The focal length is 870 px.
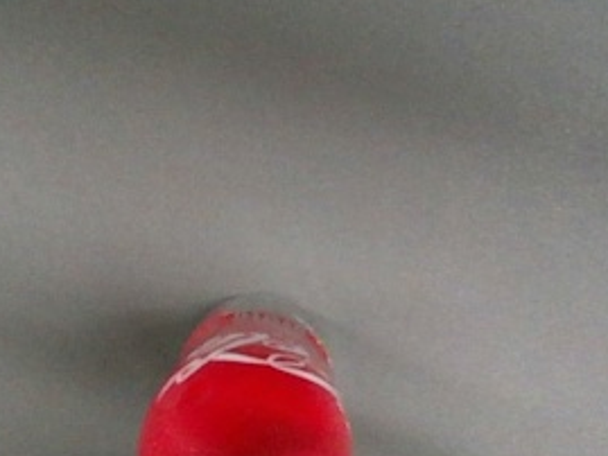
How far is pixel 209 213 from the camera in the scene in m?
0.304

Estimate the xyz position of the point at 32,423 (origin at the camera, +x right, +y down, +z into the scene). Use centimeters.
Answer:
(-9.8, 7.0, 30.7)

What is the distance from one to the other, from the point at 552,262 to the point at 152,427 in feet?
0.566

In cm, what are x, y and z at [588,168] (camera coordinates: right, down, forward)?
(9.8, -2.0, 30.5)

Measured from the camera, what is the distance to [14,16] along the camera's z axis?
301mm

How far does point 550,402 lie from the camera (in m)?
0.308

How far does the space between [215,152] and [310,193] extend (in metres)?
0.036

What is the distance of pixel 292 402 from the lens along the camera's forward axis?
183 mm

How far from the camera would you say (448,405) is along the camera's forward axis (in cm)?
30.8

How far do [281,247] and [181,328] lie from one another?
0.149ft

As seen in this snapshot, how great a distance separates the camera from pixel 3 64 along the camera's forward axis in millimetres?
301

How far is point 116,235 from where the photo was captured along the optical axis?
0.998 feet

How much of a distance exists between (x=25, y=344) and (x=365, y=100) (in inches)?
5.80

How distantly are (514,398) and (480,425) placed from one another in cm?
1.5

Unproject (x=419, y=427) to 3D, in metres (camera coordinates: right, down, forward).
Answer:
(0.041, 0.071, 0.308)

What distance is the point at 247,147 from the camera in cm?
30.3

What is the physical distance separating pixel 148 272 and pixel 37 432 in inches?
2.80

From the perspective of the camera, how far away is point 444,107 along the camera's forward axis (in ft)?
0.995
